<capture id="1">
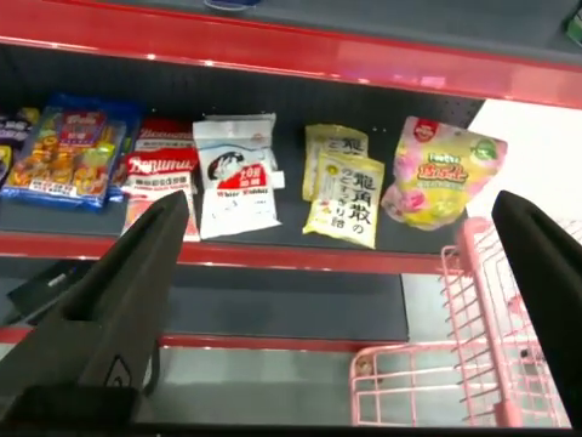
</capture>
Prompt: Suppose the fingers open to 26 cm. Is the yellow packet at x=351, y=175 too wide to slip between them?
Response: No.

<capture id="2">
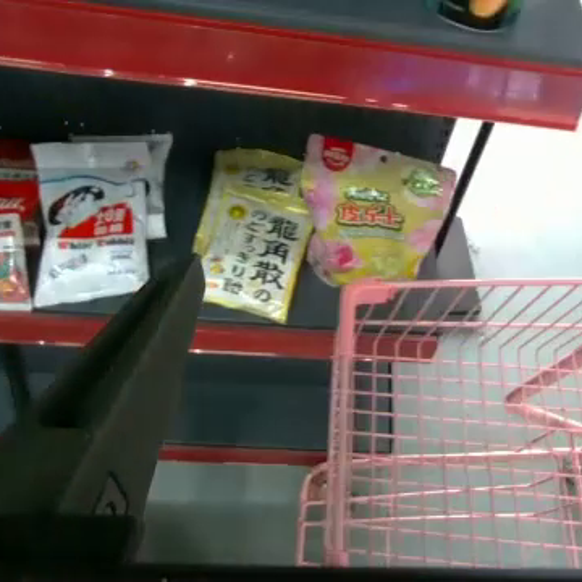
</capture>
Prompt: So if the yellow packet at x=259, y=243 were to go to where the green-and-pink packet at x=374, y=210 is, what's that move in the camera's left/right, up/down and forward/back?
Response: Right by 15.3 cm, then up by 2.9 cm, then back by 9.1 cm.

